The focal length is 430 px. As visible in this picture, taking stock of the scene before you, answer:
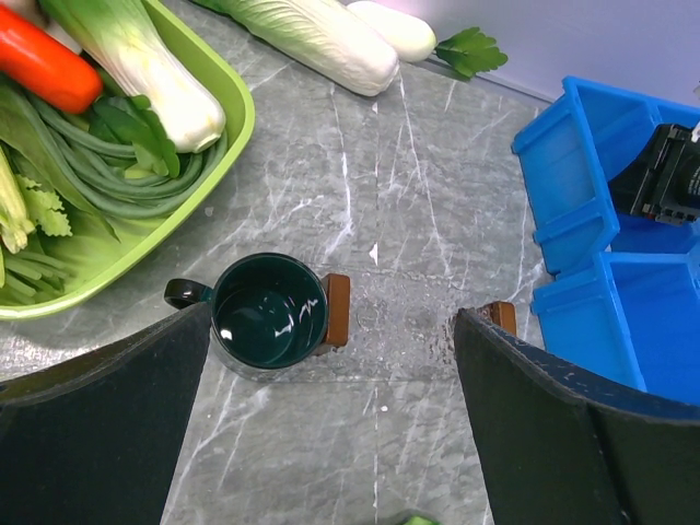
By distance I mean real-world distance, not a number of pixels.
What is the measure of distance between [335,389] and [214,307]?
160 millimetres

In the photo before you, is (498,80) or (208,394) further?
(498,80)

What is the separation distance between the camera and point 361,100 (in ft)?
1.75

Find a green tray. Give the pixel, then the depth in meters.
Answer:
(235, 131), 0.390 meters

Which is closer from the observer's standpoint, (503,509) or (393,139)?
(503,509)

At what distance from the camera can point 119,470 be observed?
0.301ft

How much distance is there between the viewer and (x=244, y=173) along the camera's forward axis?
0.44 meters

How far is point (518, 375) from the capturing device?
92 mm

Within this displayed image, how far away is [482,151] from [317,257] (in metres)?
0.30

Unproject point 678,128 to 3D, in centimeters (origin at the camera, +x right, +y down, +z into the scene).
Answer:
(34.3, -14.2, 43.9)

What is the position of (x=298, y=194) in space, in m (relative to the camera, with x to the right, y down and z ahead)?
(-0.054, -0.076, 0.458)

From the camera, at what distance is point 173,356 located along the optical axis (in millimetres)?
119

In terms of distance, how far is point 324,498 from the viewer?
375 millimetres

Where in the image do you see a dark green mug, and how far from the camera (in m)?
(269, 316), 0.394 m

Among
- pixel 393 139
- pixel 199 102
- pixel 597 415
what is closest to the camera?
pixel 597 415

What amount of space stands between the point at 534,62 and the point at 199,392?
629 mm

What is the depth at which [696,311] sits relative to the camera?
48.1 centimetres

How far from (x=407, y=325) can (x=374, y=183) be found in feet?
0.55

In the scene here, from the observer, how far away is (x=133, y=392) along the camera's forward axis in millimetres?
97
